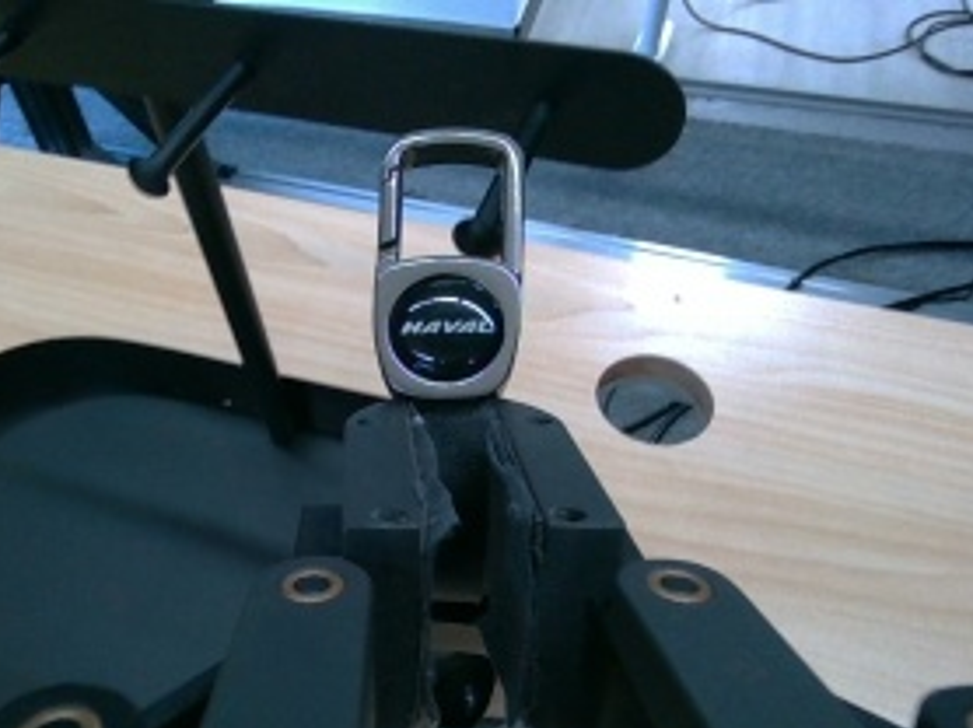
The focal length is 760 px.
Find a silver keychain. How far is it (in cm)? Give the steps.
Location: (449, 309)
Endpoints: (449, 131), (449, 397)
Span in the image = 397 - 131 = 266 px
True span ~ 4.3 cm
Distance = focal length * true span / span in the image = 760 * 4.3 / 266 = 12.3 cm
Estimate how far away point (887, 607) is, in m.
0.27
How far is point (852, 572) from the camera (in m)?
0.28
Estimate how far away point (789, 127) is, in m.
1.54
